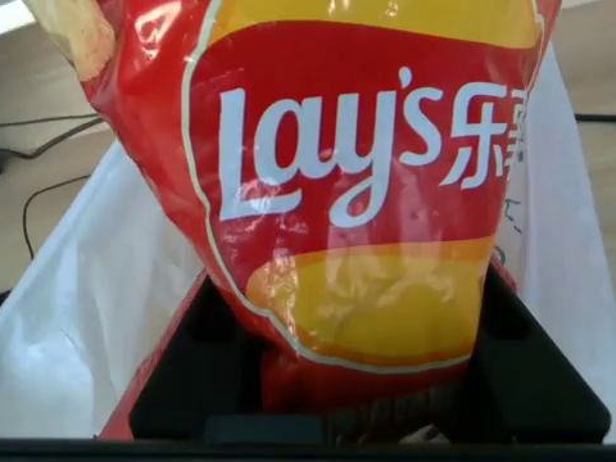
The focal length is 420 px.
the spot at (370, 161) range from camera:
6 centimetres.
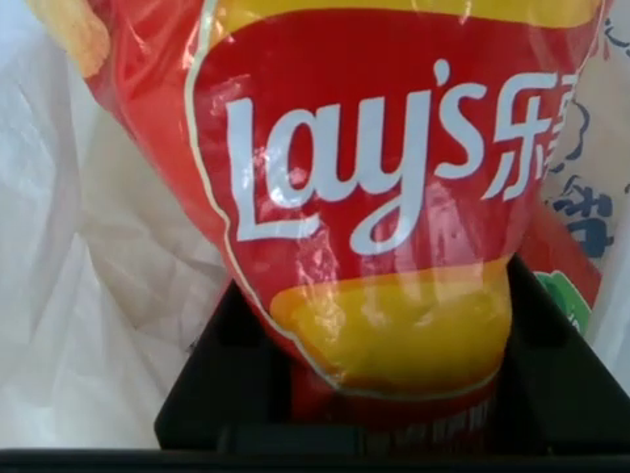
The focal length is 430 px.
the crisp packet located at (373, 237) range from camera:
6 centimetres.
